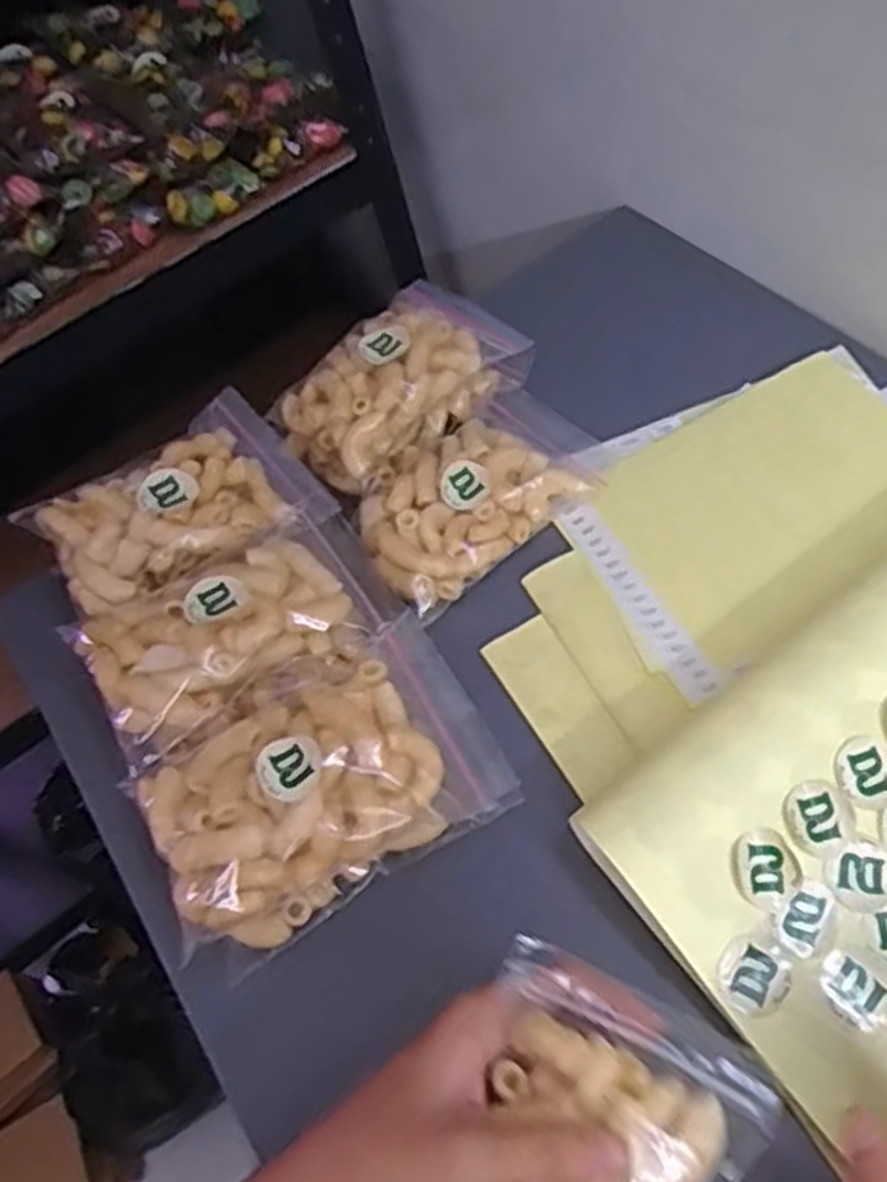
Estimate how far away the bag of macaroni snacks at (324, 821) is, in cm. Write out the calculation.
Edge pixels: (169, 893), (472, 702)
Physical size ≈ 15.6 cm
Size in the image = √((472 − 169)² + (893 − 702)²) = 358 px
Focal length ≈ 910 px
Distance from the camera = focal length × physical size / size in the image = 910 × 15.6 / 358 = 39.7 cm
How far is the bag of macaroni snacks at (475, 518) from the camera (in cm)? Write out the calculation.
Edge pixels: (379, 577), (569, 423)
Physical size ≈ 13.5 cm
Size in the image = √((569 − 379)² + (577 − 423)²) = 245 px
Distance from the camera = focal length × physical size / size in the image = 910 × 13.5 / 245 = 50.1 cm
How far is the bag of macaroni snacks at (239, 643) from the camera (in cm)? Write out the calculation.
Edge pixels: (100, 698), (336, 573)
Physical size ≈ 12.6 cm
Size in the image = √((336 − 100)² + (698 − 573)²) = 267 px
Distance from the camera = focal length × physical size / size in the image = 910 × 12.6 / 267 = 42.9 cm
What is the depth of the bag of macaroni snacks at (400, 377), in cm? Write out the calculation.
Edge pixels: (299, 458), (497, 318)
Physical size ≈ 14.0 cm
Size in the image = √((497 − 299)² + (458 − 318)²) = 242 px
Distance from the camera = focal length × physical size / size in the image = 910 × 14.0 / 242 = 52.6 cm
